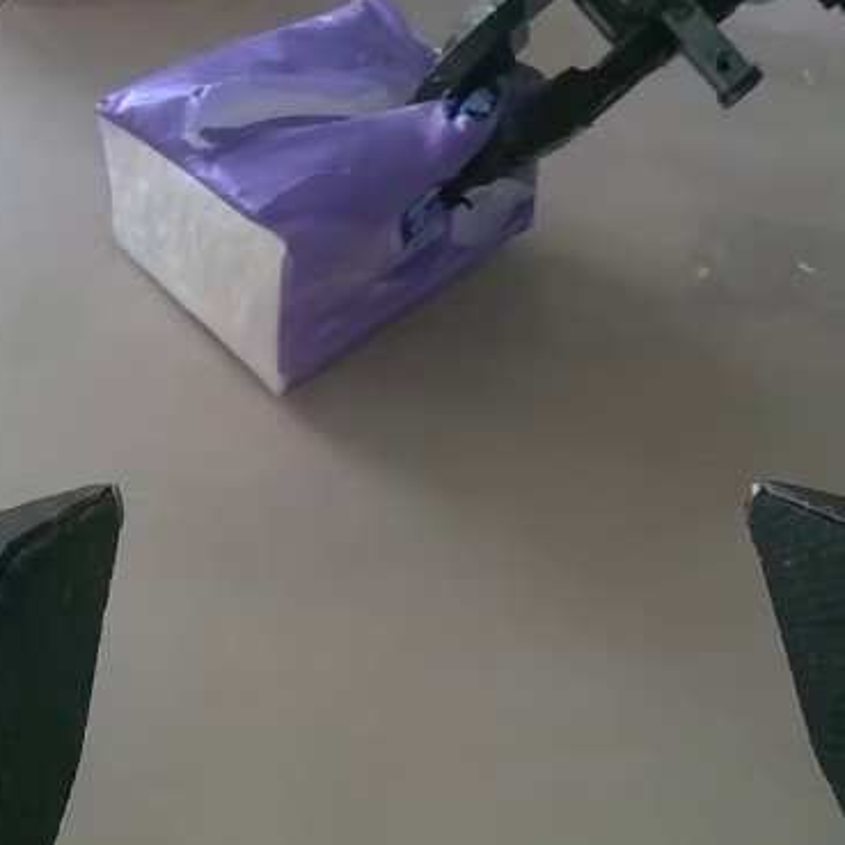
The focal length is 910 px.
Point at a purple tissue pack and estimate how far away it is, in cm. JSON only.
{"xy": [275, 170], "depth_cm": 24.3}
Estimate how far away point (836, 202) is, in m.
0.339
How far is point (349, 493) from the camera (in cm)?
24.5
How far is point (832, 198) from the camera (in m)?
0.340
